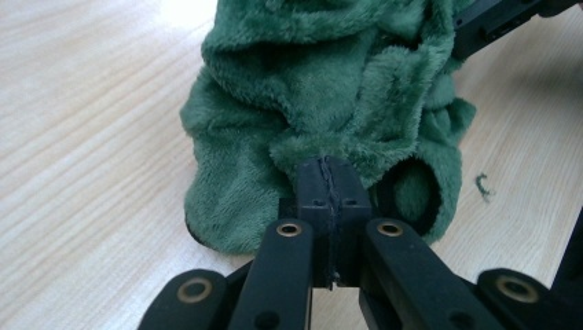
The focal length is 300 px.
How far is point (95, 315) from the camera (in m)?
0.133
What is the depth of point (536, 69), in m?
0.224
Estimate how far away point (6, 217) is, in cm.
14.8
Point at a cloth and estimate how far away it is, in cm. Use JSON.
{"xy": [316, 83], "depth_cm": 12.7}
